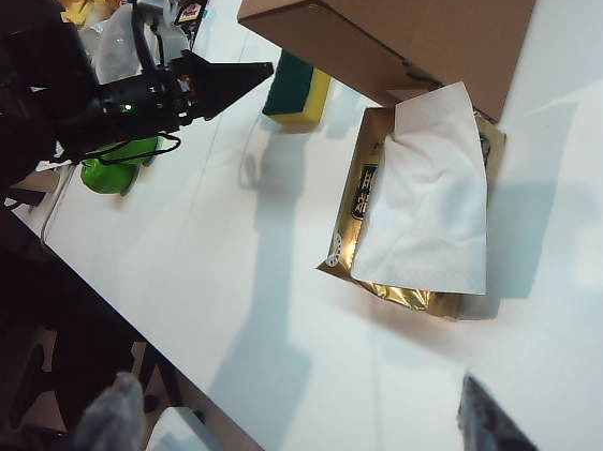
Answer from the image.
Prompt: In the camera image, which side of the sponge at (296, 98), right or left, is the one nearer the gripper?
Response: right

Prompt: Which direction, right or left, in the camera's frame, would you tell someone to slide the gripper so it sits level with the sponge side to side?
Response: left

